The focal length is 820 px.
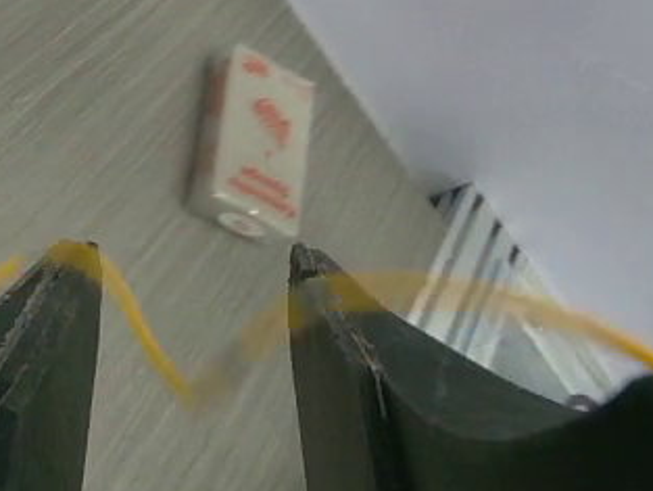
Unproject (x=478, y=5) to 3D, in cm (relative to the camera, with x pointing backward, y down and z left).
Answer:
(-59.9, -17.4, -10.9)

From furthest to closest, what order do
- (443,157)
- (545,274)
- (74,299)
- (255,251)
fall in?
(545,274)
(443,157)
(255,251)
(74,299)

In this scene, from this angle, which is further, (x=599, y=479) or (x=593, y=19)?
(x=593, y=19)

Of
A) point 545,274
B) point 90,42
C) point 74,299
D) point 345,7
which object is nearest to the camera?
point 74,299

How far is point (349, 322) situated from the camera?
4.19 inches

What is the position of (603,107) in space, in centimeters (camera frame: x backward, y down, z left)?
(-62.3, -10.2, -20.0)

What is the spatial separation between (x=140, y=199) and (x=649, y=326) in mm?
486

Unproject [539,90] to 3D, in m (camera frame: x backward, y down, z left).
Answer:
(-0.633, -0.117, -0.158)

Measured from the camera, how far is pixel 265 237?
0.51m

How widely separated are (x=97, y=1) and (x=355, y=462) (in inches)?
17.13

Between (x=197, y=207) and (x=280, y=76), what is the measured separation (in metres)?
0.11

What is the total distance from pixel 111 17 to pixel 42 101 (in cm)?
8.1

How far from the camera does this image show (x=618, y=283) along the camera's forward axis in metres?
0.73

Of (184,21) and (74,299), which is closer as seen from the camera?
(74,299)

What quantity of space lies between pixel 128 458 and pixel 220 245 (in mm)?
138

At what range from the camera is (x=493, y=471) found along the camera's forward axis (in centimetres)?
5.0

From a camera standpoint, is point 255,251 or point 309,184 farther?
point 309,184

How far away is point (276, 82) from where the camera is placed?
1.725ft

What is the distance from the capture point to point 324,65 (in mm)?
614

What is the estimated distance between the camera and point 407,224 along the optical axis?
643 mm

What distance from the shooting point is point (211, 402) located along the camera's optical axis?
0.47 metres

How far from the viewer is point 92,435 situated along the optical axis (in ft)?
1.33

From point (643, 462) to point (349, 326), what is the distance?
6.5 cm
